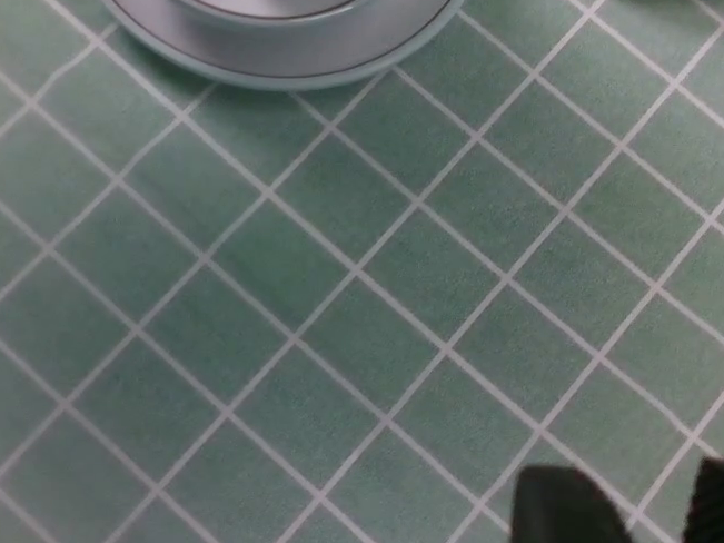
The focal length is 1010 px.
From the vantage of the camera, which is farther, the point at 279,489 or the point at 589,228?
the point at 589,228

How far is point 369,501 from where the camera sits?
384mm

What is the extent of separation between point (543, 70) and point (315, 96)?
10.1 cm

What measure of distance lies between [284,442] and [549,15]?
8.69 inches

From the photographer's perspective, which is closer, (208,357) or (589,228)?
(208,357)

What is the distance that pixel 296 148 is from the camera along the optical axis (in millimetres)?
416

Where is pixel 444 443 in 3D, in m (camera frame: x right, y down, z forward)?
(0.032, 0.067, 0.395)

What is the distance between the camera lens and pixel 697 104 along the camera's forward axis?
454mm

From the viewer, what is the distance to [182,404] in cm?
38.1

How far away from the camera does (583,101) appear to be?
44.5 centimetres

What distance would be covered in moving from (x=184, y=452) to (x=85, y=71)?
161mm

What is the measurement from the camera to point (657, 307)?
0.426 meters

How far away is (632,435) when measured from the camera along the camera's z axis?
1.345 feet

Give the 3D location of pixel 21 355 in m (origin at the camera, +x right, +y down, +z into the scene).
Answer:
(-0.129, 0.032, 0.375)

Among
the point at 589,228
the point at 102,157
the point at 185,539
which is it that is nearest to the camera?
the point at 185,539

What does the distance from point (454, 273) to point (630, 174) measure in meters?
0.090

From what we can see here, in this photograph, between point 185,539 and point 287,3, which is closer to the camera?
point 185,539

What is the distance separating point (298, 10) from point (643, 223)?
0.553ft

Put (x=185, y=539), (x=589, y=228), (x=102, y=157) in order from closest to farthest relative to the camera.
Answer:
1. (x=185, y=539)
2. (x=102, y=157)
3. (x=589, y=228)

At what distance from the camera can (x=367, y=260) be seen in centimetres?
40.9

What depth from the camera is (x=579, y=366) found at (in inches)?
16.29

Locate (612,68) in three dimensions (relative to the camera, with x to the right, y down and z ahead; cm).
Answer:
(10.8, -8.8, 45.1)

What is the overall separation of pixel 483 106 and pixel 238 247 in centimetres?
12.2
